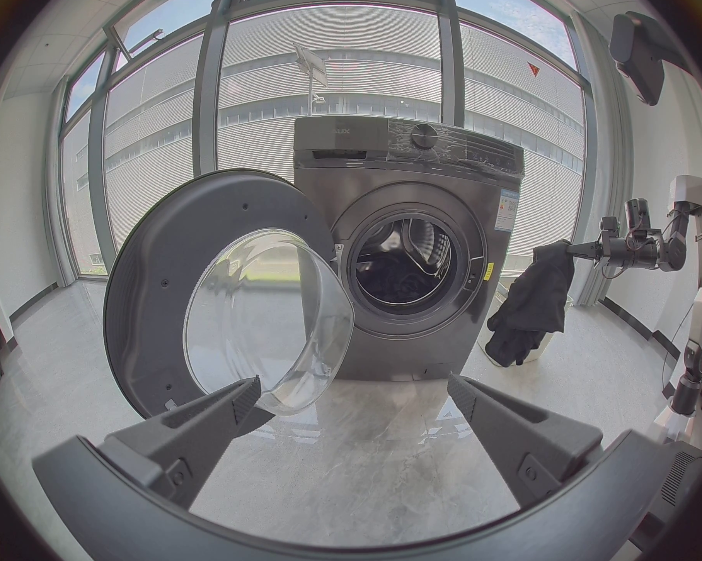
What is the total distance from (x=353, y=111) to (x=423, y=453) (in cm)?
158.1

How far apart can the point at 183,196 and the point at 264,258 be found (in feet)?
0.453

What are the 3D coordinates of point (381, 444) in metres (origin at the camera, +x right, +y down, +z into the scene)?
(0.093, 0.500, 0.501)

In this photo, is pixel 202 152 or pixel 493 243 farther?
pixel 202 152

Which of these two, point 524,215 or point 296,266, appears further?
point 524,215

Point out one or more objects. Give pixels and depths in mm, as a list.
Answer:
- open door [220,292]: 220 mm

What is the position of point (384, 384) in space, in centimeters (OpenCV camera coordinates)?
(12.9, 39.9, 71.2)

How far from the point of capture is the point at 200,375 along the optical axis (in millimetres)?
200

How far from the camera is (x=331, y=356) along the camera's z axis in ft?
1.257

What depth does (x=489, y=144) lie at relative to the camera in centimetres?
36.4

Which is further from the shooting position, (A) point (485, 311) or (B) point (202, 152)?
(B) point (202, 152)

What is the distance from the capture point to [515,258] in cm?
131.0

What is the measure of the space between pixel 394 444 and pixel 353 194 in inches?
28.16

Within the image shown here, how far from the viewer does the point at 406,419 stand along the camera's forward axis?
0.577 meters

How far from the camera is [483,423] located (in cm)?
6.4

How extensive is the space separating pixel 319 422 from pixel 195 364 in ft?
1.725

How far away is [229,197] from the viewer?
0.198 m

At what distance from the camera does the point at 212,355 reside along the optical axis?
22.0 cm
